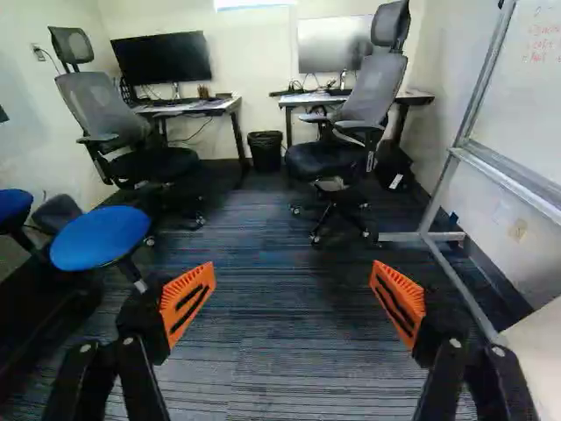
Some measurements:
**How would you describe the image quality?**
Somewhat blurry, with bright walls

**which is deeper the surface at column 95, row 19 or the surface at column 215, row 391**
the surface at column 95, row 19

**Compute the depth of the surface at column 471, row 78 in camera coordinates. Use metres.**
~1.24 m

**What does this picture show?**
An office room with two desks, monitors, grey mesh chairs, blue round seats and a whiteboard, seen past two orange-and-black gripper parts in the foreground.

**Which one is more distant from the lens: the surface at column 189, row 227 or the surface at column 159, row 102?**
the surface at column 159, row 102

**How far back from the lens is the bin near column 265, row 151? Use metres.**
~2.23 m

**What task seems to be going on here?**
No clear task is visible; the open gripper is just facing across the room and holding nothing.

